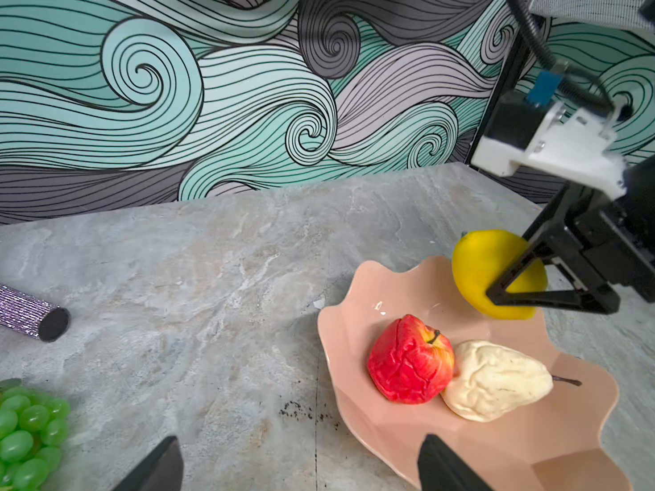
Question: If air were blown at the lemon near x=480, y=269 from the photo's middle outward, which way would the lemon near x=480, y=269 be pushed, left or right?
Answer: Right

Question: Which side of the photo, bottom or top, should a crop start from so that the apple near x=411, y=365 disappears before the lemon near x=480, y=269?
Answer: Bottom

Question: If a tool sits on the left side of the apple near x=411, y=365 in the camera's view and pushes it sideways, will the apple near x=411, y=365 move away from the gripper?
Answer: Yes

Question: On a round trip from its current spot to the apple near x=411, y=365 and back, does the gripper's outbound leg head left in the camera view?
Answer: No

